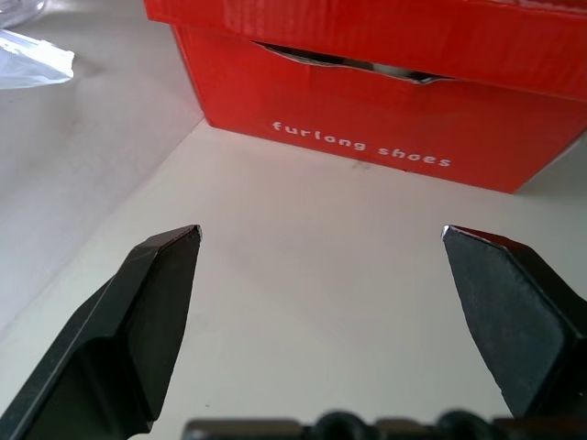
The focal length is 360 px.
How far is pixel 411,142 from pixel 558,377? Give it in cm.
14.2cm.
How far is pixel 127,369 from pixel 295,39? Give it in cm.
13.6cm.
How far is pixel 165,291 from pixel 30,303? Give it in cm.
17.3cm.
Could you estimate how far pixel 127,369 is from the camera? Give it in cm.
6.1cm.
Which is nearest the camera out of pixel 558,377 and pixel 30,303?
Pixel 558,377.
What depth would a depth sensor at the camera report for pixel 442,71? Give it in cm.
13.9cm.
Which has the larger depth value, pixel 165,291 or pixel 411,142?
Pixel 411,142.
